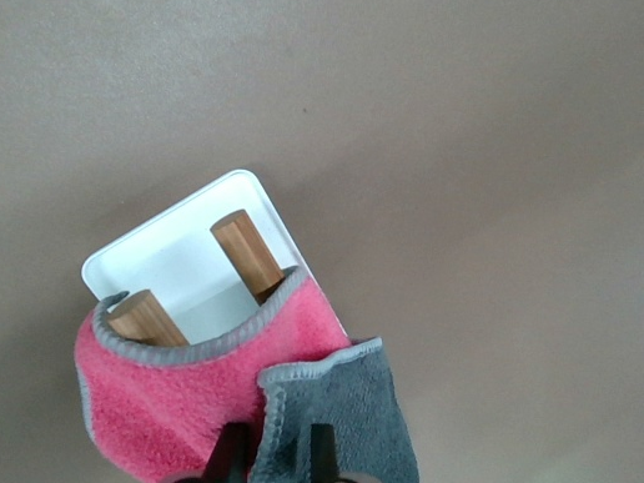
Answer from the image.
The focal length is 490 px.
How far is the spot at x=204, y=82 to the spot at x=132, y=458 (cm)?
18.3 centimetres

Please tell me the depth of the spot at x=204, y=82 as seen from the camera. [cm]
Somewhere near 25.4 centimetres.

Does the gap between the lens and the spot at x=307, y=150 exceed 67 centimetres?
nope

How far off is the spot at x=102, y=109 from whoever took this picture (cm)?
The spot at x=102, y=109 sits about 24.0 centimetres away.

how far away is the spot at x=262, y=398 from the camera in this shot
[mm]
Maybe 146 millimetres.

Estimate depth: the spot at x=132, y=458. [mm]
I'd estimate 158 millimetres.

